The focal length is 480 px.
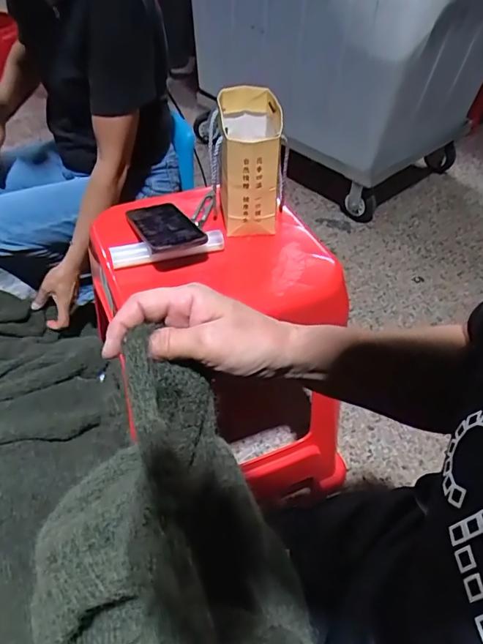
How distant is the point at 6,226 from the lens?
2.982ft

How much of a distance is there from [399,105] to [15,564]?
53.07 inches

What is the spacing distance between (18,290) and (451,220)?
1.390 metres

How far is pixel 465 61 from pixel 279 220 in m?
1.107

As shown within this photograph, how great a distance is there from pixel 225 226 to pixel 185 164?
1.804ft

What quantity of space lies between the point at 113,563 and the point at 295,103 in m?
1.441

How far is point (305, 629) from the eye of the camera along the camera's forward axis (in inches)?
15.07

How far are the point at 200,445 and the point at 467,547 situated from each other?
0.605 feet

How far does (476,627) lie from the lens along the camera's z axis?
0.210m

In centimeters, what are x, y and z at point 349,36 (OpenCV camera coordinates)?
(28.1, -74.1, 126.1)

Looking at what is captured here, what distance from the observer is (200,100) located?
1.742 meters

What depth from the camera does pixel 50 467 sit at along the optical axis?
654mm

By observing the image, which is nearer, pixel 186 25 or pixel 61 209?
pixel 61 209

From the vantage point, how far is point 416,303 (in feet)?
4.478

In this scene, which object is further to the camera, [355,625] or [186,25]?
[186,25]

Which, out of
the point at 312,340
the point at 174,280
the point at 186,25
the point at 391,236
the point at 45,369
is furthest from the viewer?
the point at 186,25

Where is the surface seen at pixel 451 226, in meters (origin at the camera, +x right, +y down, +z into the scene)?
(0.701, -0.319, 1.621)

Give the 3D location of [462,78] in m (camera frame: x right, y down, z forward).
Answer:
(0.678, -0.746, 1.486)

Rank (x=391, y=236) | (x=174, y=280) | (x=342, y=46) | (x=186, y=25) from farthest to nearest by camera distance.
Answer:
(x=186, y=25) → (x=391, y=236) → (x=342, y=46) → (x=174, y=280)

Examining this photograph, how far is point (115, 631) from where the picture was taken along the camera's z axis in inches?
13.03

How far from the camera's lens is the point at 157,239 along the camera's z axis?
24.81 inches

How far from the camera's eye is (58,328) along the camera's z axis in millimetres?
980

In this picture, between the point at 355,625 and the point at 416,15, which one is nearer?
the point at 355,625
